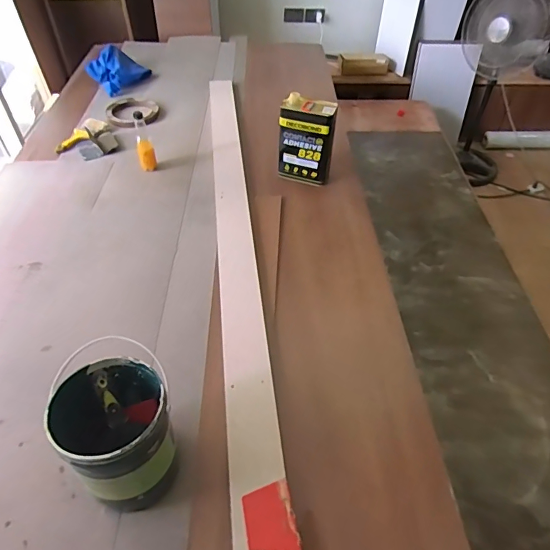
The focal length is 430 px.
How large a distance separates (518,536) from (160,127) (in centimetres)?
168.9

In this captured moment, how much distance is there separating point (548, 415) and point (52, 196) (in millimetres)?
1534

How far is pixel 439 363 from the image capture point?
4.057 ft

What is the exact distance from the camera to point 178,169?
1460 mm

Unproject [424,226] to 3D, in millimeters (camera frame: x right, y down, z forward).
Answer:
(559, -181, 1614)

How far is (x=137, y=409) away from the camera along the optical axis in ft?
2.517

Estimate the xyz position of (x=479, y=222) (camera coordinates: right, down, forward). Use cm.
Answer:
(75.2, -19.3, 159.1)

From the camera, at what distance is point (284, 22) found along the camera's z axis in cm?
244.0

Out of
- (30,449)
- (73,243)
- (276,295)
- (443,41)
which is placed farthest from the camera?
(443,41)

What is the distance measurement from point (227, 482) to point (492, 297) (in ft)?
3.374

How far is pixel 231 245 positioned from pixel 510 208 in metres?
1.640

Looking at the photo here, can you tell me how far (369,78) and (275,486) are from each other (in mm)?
2262

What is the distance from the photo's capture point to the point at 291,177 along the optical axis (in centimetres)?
140.0

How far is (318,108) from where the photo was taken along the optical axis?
1.276 m

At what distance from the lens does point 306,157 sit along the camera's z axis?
1343 mm

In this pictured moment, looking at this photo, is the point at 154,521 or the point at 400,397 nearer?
the point at 154,521

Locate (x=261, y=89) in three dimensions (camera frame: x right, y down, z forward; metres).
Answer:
(-0.060, -0.821, 1.906)

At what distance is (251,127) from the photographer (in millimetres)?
1621

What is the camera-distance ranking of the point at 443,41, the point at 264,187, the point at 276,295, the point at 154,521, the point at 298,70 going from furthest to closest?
the point at 443,41
the point at 298,70
the point at 264,187
the point at 276,295
the point at 154,521

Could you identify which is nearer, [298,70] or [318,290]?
[318,290]

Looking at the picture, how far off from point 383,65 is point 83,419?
2323mm

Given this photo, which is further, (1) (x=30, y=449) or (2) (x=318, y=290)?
(2) (x=318, y=290)

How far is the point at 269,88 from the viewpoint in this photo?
1922mm
